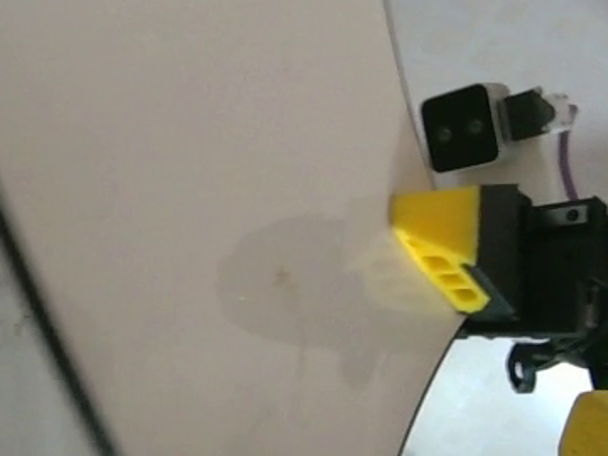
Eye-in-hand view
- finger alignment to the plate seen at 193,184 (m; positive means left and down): 0.009, -0.004
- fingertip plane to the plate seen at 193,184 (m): 0.067
